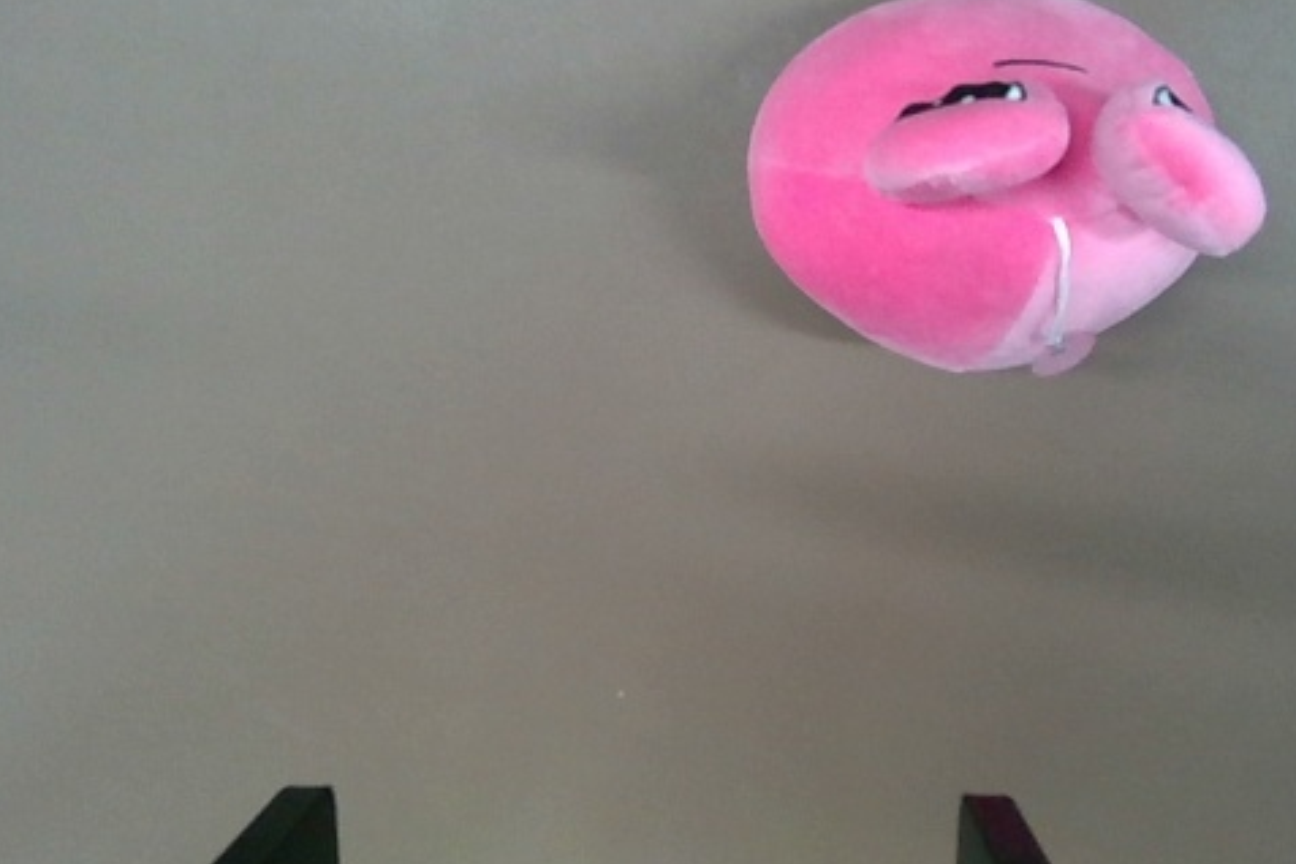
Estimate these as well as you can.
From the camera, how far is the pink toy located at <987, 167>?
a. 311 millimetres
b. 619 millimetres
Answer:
a. 311 millimetres
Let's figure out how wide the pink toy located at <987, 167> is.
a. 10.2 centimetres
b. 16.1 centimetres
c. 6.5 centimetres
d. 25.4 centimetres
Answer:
b. 16.1 centimetres
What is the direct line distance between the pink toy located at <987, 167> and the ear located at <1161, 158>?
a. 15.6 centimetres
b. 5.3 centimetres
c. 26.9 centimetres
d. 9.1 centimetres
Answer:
b. 5.3 centimetres
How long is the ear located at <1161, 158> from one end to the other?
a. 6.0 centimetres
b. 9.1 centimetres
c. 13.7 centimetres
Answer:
a. 6.0 centimetres
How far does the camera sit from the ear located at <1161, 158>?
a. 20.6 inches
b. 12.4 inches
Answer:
b. 12.4 inches
